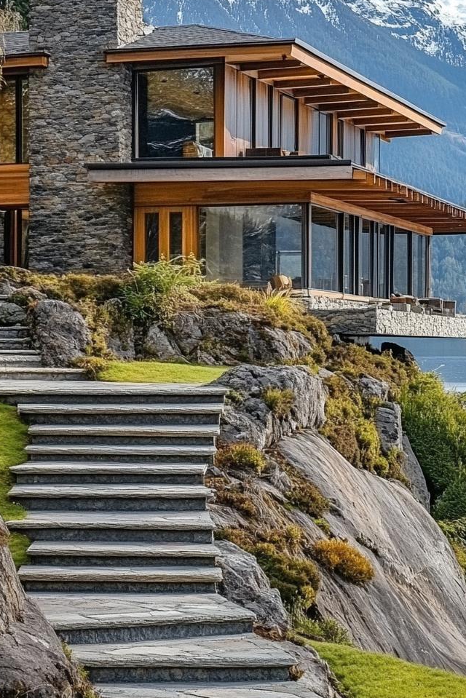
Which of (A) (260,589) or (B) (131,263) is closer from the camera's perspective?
(A) (260,589)

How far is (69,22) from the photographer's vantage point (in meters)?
29.7

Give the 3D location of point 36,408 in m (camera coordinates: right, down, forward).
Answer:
(-2.15, 0.65, 14.26)

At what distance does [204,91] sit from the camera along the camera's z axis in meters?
28.4

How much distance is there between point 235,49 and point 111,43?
3.35 meters

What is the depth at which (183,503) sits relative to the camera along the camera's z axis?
503 inches

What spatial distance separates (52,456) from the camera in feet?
44.2

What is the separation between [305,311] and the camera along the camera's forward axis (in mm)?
23493

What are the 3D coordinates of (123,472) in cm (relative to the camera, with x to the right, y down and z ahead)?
(-109, 123, 1301)

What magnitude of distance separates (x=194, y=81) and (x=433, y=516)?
429 inches

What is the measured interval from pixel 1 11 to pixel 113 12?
11253 millimetres

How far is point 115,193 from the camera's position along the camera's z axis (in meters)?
28.9

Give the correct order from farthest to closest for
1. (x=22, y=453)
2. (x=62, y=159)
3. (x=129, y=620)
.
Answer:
(x=62, y=159), (x=22, y=453), (x=129, y=620)

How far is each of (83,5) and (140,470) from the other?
19073 mm

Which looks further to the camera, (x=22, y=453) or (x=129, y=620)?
(x=22, y=453)

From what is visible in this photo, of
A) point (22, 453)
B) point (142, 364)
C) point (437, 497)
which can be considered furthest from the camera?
point (437, 497)

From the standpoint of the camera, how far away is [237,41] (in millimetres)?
27630

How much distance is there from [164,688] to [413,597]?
20.7ft

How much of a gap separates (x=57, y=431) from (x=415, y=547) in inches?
233

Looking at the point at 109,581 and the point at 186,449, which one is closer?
the point at 109,581

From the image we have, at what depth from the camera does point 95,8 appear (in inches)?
1162

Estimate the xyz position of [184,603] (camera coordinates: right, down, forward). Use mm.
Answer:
(-403, 2117, 10913)

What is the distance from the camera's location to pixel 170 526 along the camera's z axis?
12.1 meters
